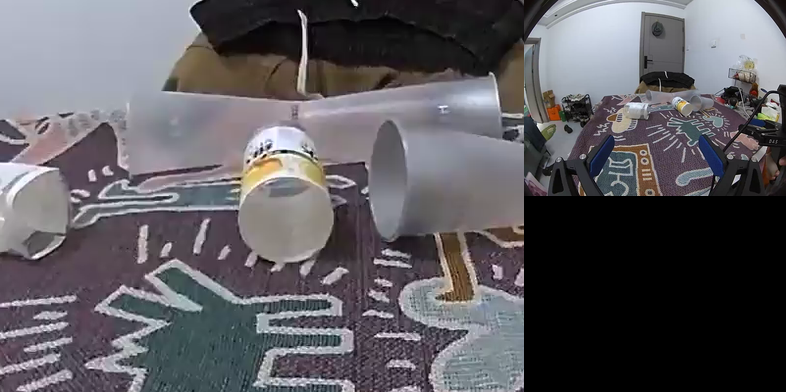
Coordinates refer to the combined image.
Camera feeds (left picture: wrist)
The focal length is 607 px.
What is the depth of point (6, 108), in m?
2.02
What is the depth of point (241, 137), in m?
0.58
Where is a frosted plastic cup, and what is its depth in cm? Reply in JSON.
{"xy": [470, 177], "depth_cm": 38.0}
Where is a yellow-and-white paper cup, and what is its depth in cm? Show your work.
Location: (283, 201)
Opposite edges: (240, 195), (329, 195)
Size in the image = 329 - 240 = 89 px
True size ≈ 5.8 cm
Depth = focal length × true size / size in the image = 607 × 5.8 / 89 = 39.6 cm
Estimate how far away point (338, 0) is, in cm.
77.7
